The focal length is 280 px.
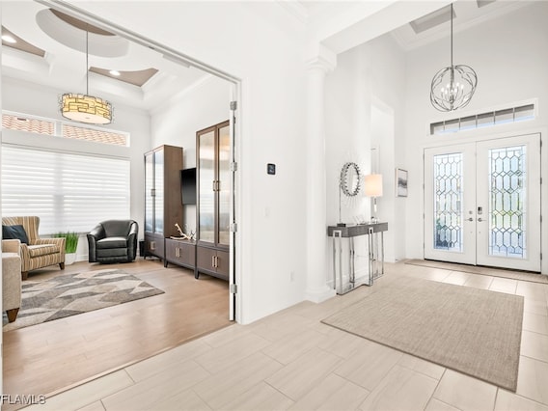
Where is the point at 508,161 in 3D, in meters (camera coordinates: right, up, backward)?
(4.19, 0.78, -4.76)

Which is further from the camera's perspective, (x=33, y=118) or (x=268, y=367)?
(x=33, y=118)

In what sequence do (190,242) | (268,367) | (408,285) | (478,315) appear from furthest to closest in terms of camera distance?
(190,242) → (408,285) → (478,315) → (268,367)

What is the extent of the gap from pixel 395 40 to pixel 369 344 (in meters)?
6.03

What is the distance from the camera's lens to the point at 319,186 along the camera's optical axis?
3.38m

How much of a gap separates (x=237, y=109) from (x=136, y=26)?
103cm

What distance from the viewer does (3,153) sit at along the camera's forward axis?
5.41 meters

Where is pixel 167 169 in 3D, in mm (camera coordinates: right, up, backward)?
(-2152, 736, -5792)

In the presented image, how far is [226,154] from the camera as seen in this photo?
431cm

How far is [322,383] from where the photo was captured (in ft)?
5.96

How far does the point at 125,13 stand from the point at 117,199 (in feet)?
18.0

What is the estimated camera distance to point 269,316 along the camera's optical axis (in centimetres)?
293

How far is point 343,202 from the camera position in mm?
4101

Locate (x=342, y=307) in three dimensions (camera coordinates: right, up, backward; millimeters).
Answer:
(793, -1161, -3148)

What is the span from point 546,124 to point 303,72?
166 inches

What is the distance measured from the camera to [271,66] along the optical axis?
3059 mm

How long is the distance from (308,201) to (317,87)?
140cm

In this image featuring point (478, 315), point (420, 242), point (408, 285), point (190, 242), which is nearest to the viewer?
point (478, 315)

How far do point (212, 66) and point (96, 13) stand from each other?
0.90 meters

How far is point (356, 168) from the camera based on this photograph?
14.0 ft

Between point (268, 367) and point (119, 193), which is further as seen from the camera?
point (119, 193)

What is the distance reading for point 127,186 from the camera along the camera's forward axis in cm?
686

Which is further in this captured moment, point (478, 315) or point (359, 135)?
point (359, 135)
